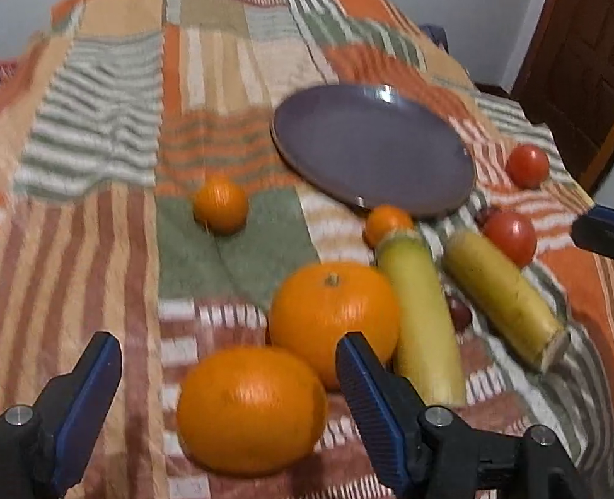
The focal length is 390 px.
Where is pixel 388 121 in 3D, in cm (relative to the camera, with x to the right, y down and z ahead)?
(8.7, -12.9, 37.8)

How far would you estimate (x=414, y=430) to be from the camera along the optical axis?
76mm

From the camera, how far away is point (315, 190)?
0.962 feet

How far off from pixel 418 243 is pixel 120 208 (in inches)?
7.73

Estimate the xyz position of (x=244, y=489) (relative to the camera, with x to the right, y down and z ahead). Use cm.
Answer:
(-2.4, 11.3, 15.5)

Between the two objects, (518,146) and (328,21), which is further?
(328,21)

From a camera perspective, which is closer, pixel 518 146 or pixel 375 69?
pixel 518 146

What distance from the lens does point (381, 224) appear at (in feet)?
0.844

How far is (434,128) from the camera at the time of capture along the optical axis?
0.377 metres

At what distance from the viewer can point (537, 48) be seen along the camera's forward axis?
171.9 centimetres

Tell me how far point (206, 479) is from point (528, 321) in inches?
7.82

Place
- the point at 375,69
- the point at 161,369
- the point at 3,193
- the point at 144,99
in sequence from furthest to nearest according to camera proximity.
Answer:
1. the point at 375,69
2. the point at 144,99
3. the point at 3,193
4. the point at 161,369

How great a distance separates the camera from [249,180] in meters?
0.298

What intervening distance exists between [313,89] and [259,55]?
12.5 cm

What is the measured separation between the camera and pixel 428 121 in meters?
0.383

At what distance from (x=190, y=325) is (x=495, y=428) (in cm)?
18.0

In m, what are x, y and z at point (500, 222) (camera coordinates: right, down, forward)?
(0.144, -0.018, 0.262)

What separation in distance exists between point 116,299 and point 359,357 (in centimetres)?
15.3

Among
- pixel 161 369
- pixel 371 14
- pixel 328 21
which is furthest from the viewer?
pixel 371 14

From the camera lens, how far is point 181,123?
1.094 ft

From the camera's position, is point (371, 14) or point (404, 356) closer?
point (404, 356)

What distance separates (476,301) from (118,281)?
227 millimetres

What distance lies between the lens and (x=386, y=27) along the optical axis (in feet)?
1.888
